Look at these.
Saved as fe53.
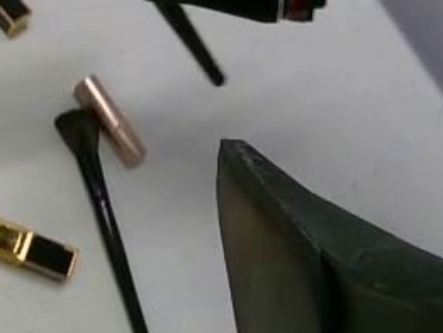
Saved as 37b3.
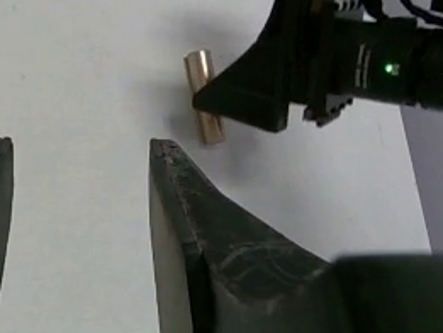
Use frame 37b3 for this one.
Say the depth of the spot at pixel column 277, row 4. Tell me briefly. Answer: Estimated at 45.6 cm.
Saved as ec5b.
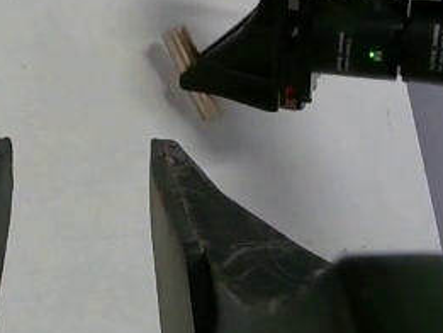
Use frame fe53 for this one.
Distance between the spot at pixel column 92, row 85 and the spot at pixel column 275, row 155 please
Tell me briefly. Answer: The distance is about 18.6 cm.
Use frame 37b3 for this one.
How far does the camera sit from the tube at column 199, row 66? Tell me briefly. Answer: Estimated at 57.2 cm.
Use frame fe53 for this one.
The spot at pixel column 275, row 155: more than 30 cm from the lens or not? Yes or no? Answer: yes
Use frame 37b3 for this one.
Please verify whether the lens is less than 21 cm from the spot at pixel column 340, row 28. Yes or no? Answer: no
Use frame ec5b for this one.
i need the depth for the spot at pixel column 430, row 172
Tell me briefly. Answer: Maybe 85.5 cm.
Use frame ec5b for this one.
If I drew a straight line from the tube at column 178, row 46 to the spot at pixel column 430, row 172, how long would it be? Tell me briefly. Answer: ~43.4 cm
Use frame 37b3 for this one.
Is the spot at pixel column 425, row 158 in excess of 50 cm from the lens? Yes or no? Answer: yes
